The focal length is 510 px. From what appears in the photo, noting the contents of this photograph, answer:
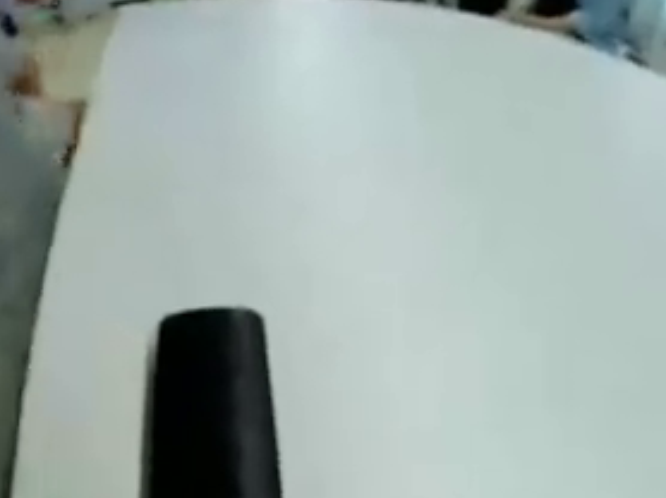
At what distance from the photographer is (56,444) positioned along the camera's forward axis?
5.46 inches

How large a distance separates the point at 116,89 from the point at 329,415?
0.32 meters

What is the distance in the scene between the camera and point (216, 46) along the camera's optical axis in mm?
462

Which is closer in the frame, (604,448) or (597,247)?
(604,448)

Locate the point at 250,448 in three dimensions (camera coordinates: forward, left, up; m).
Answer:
(0.121, 0.020, -0.051)

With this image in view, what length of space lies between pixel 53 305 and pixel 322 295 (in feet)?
0.36

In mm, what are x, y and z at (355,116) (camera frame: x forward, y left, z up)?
(349, -19, 94)

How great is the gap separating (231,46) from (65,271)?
1.097ft

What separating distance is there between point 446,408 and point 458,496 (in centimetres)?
3.4

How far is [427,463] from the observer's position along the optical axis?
15.4 cm

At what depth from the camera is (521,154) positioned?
0.34 meters

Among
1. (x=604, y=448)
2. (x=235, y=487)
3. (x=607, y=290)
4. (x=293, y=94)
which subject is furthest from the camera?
(x=293, y=94)

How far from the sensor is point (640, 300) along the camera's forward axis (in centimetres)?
24.5

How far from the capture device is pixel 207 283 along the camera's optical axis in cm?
20.4

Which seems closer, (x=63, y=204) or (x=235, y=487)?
(x=235, y=487)

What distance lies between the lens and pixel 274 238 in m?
0.23

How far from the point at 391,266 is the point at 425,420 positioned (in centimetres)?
7.8

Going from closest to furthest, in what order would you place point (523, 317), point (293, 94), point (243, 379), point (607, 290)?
point (243, 379), point (523, 317), point (607, 290), point (293, 94)

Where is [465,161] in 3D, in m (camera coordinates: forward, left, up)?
(0.319, -0.086, 0.059)

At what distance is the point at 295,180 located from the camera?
272 millimetres

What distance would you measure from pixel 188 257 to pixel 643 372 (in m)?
0.22

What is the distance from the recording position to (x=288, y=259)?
0.725 ft

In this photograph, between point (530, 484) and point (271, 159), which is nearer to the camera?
point (530, 484)
